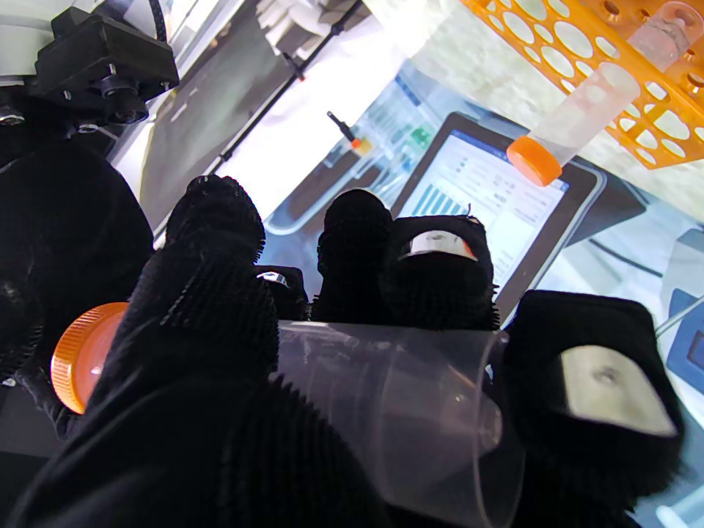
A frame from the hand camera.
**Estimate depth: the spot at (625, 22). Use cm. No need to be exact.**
27 cm

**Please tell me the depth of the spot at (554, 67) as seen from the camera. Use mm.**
299 mm

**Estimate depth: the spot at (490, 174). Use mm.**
830 mm

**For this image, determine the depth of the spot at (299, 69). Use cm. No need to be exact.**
143 cm

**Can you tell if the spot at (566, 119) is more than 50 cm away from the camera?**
No

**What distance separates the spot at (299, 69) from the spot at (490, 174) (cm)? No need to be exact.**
92 cm

